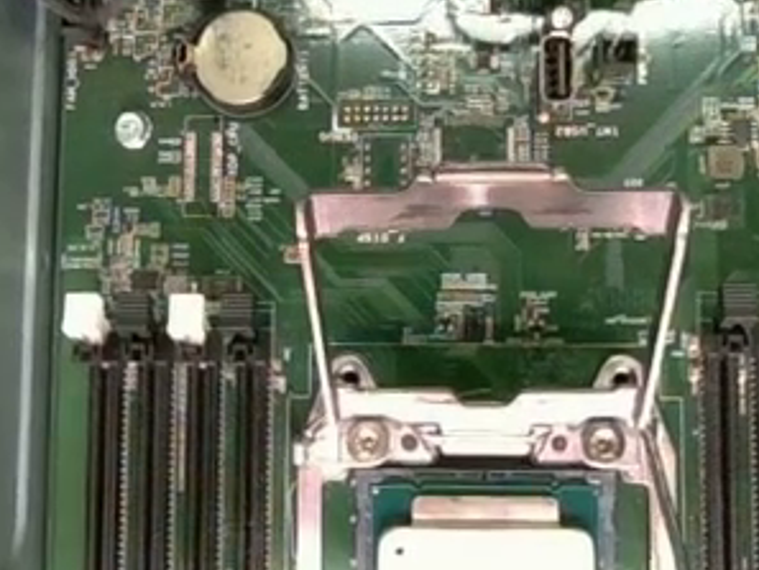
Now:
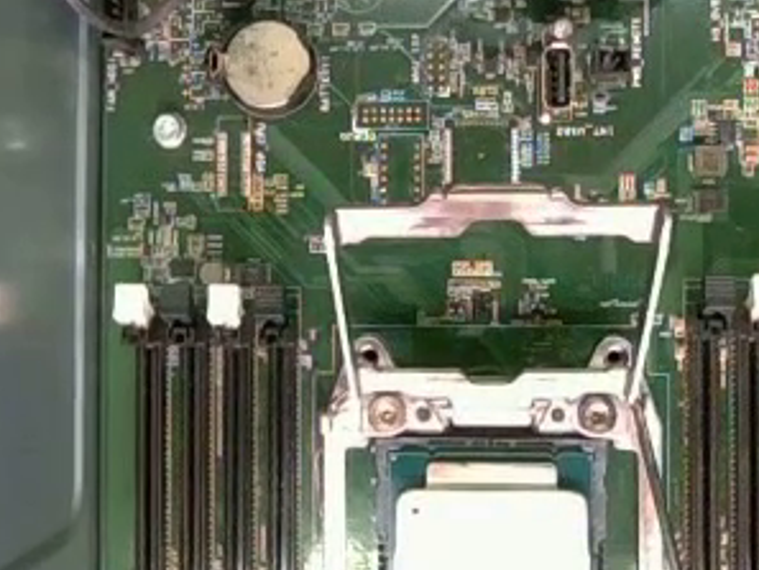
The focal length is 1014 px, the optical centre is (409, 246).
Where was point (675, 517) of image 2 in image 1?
[692, 560]
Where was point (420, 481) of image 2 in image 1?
[405, 518]
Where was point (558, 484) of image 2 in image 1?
[560, 521]
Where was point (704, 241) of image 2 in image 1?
[718, 251]
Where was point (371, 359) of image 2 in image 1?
[351, 380]
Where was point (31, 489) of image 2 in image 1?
out of view
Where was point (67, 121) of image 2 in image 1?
[19, 115]
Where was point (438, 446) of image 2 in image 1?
[425, 478]
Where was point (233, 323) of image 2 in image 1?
[198, 338]
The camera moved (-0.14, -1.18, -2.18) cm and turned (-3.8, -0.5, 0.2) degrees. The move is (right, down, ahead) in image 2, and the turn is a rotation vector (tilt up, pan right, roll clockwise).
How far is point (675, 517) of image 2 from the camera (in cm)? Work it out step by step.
In image 1: (692, 560)
Lens distortion: small
Without the rotation = (692, 560) rotated by (3.8, 0.5, -0.2) degrees = (697, 487)
Parallax in y = 487 - 517 = -30 px
Pixels from centre = 487 - 246 = 241 px
Depth = (focal length * move down - pixels from centre * move ahead) / parallax = (1014 * (-1.18) - 241 * (-2.18)) / (-30) = (-1196.52 - (-525.38)) / (-30) = -671.14 / (-30) = 22.4 cm
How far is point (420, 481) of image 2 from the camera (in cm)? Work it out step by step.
In image 1: (405, 518)
Lens distortion: small
Without the rotation = (405, 518) rotated by (3.8, 0.5, -0.2) degrees = (415, 447)
Parallax in y = 447 - 481 = -34 px
Pixels from centre = 447 - 246 = 201 px
Depth = (focal length * move down - pixels from centre * move ahead) / parallax = (1014 * (-1.18) - 201 * (-2.18)) / (-34) = (-1196.52 - (-438.18)) / (-34) = -758.34 / (-34) = 22.3 cm
